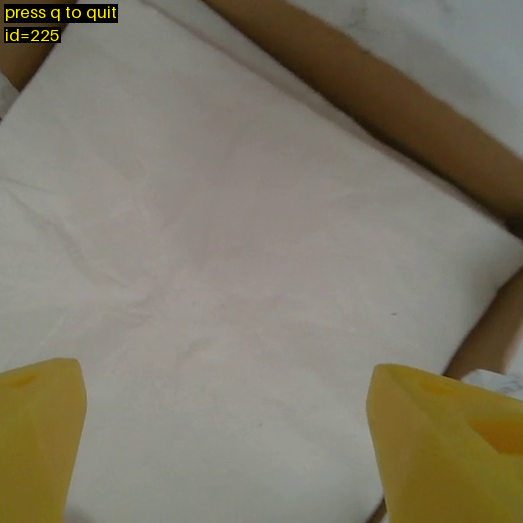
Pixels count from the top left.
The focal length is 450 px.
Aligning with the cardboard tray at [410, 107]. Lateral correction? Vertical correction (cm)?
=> That's 6.5 cm to the right and 3.5 cm up.
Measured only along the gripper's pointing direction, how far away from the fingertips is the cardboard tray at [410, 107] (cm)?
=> About 10.0 cm.
